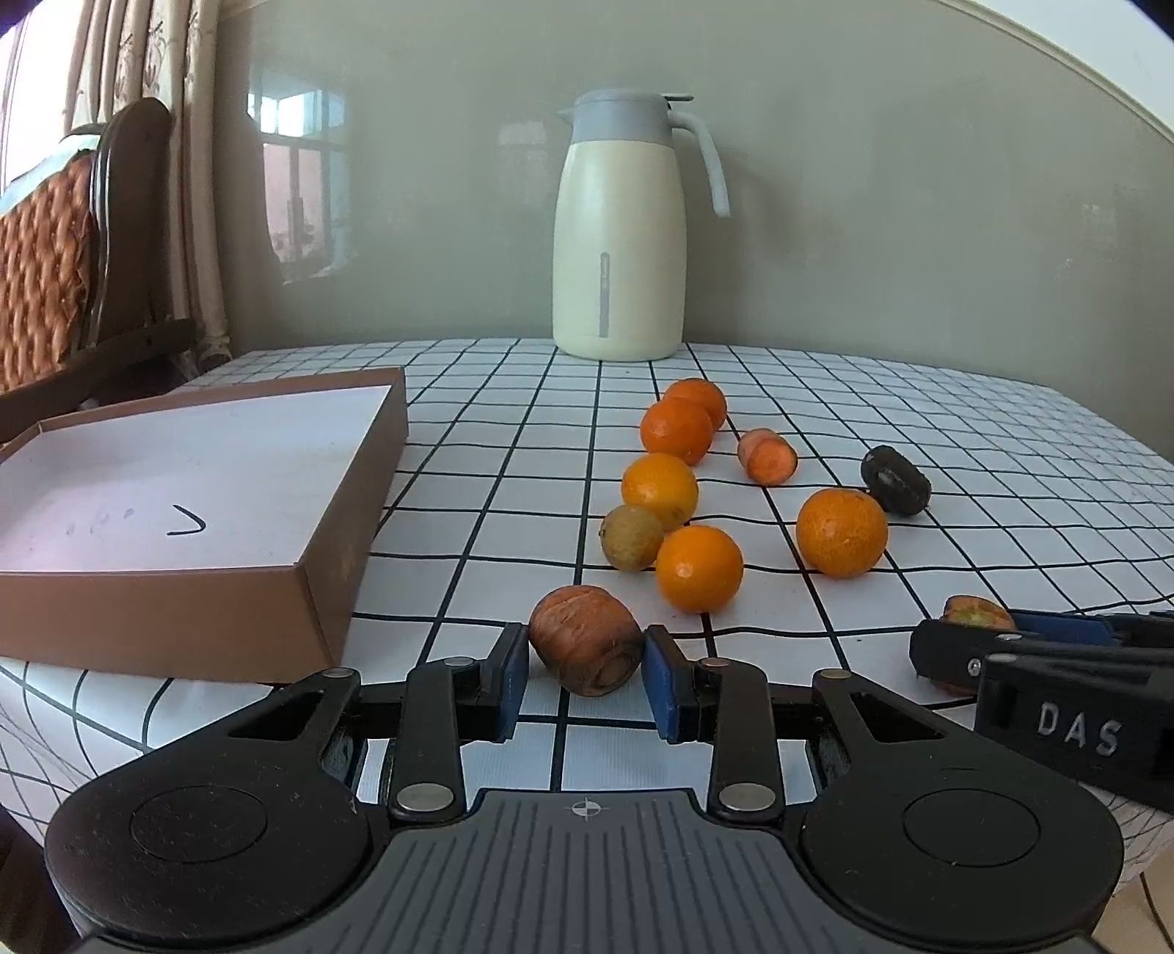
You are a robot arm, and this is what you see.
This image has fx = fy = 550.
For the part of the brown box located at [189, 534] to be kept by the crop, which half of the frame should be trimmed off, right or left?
right
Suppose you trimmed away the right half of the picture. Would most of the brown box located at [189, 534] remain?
yes
